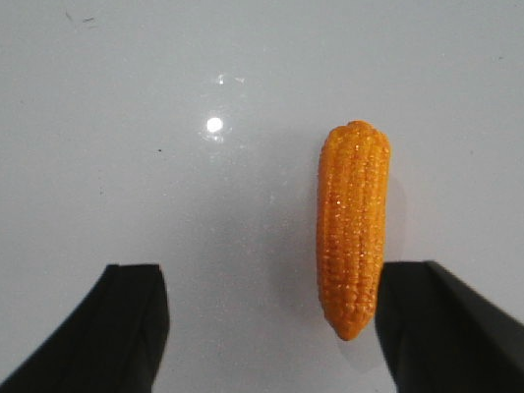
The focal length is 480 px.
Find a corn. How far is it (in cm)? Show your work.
Pixel: (356, 150)
Endpoints: (344, 339), (356, 121)
Apparent size = sqrt((356 - 344)^2 + (339 - 121)^2) = 218 px
True size: about 13.7 cm
Distance from the camera = focal length * true size / apparent size = 480 * 13.7 / 218 = 30.2 cm
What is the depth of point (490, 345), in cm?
7.9
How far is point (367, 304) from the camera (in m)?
0.280
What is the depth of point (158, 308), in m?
0.105
